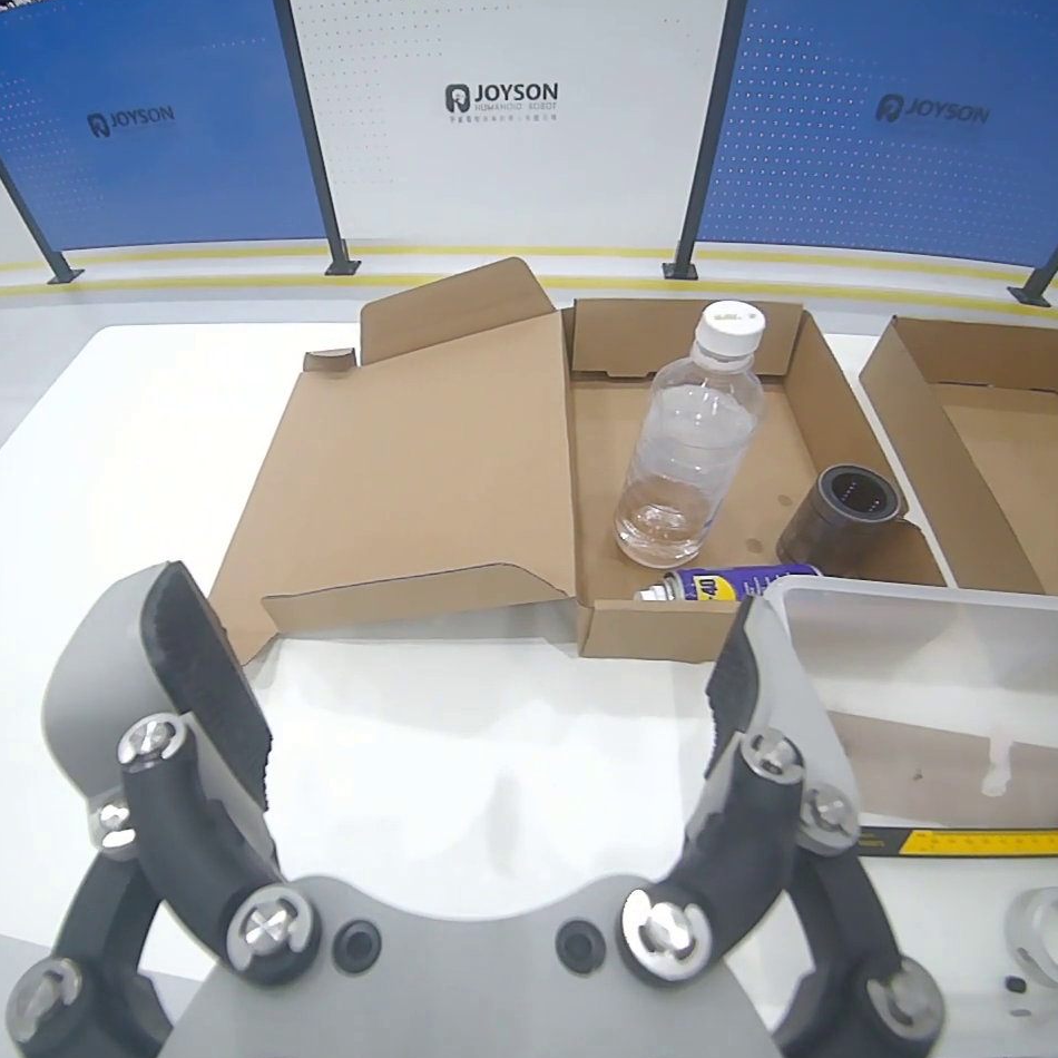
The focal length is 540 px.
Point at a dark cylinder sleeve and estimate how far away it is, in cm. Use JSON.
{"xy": [852, 503], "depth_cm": 35.1}
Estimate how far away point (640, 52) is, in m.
1.66
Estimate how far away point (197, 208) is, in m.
2.27
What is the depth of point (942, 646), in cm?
29.3
